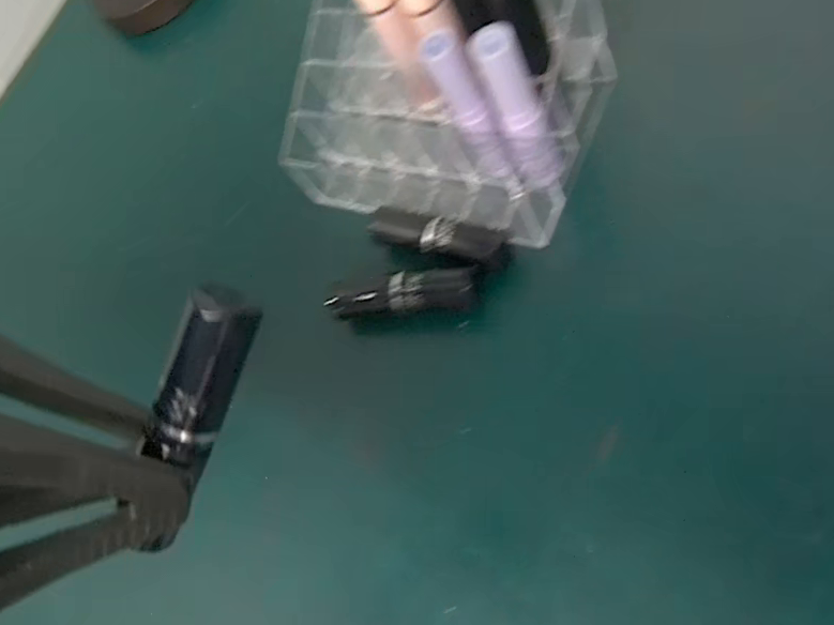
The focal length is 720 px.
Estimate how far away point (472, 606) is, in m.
0.29
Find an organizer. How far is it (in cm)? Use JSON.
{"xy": [433, 170], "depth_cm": 39.1}
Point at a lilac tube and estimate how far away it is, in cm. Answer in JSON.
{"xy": [497, 50], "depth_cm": 29.5}
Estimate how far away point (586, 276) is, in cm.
33.6
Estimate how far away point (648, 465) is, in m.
0.29
